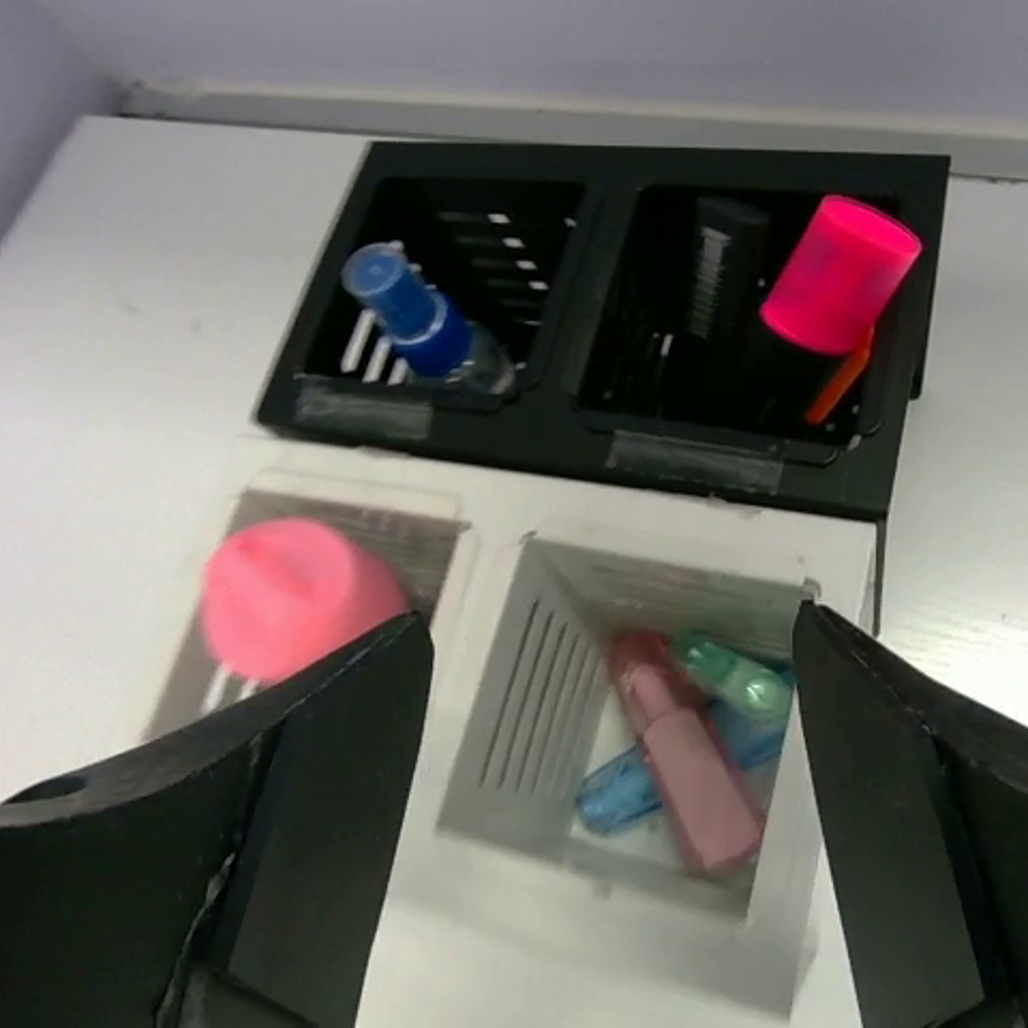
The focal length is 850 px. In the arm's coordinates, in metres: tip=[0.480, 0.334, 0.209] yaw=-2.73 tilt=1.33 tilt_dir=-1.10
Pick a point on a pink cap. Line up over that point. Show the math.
Pink cap: at (294, 600)
Spot straight below the gripper: (722, 756)
Error right in the image ≈ -0.083 m
Error up in the image ≈ 0.021 m
Image right, in the arm's axes = (cos(yaw), sin(yaw)) = (cos(-2.73), sin(-2.73)) = (-0.916, -0.400)
Image up, in the arm's axes = (-sin(yaw), cos(yaw)) = (0.400, -0.916)
Move = error right × image right + error up × image up = -0.083 × (-0.916, -0.400) + 0.021 × (0.400, -0.916) = (0.084, 0.014) m
Goal = tip + move = (0.480, 0.334) + (0.084, 0.014) = (0.564, 0.348) m
Distance to move = √(0.084² + 0.014²) = 0.085 m
Already lined up (within 0.02 m)? 0.085 ≥ 0.02, so no
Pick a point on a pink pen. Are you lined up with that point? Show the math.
Pink pen: at (679, 761)
Spot straight below the gripper: (722, 756)
Error right in the image ≈ -0.013 m
Error up in the image ≈ -0.001 m
Image right, in the arm's axes = (cos(yaw), sin(yaw)) = (cos(-2.73), sin(-2.73)) = (-0.916, -0.400)
Image up, in the arm's axes = (-sin(yaw), cos(yaw)) = (0.400, -0.916)
Move = error right × image right + error up × image up = -0.013 × (-0.916, -0.400) + (-0.001) × (0.400, -0.916) = (0.012, 0.006) m
Goal = tip + move = (0.480, 0.334) + (0.012, 0.006) = (0.492, 0.340) m
Distance to move = √(0.012² + 0.006²) = 0.013 m
Lined up (within 0.02 m)? 0.013 < 0.02, so yes
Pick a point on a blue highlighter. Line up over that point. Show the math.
Blue highlighter: at (412, 318)
Spot straight below the gripper: (722, 756)
Error right in the image ≈ -0.068 m
Error up in the image ≈ 0.107 m
Image right, in the arm's axes = (cos(yaw), sin(yaw)) = (cos(-2.73), sin(-2.73)) = (-0.916, -0.400)
Image up, in the arm's axes = (-sin(yaw), cos(yaw)) = (0.400, -0.916)
Move = error right × image right + error up × image up = -0.068 × (-0.916, -0.400) + 0.107 × (0.400, -0.916) = (0.105, -0.071) m
Goal = tip + move = (0.480, 0.334) + (0.105, -0.071) = (0.585, 0.263) m
Distance to move = √(0.105² + (-0.071)²) = 0.127 m
Already lined up (within 0.02 m)? 0.127 ≥ 0.02, so no
